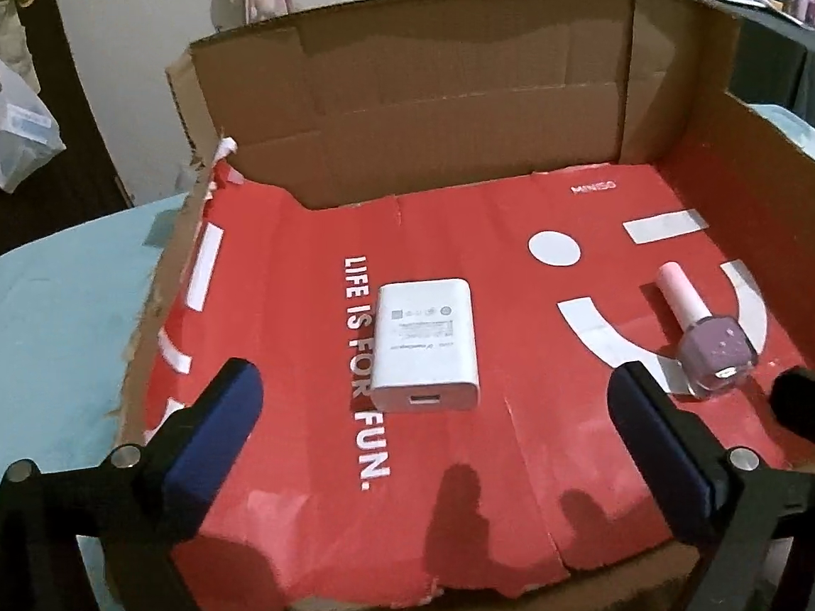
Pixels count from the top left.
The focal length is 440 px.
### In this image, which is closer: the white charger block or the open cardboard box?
white charger block

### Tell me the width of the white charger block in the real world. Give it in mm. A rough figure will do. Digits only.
44

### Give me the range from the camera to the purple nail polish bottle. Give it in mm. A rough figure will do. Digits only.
173

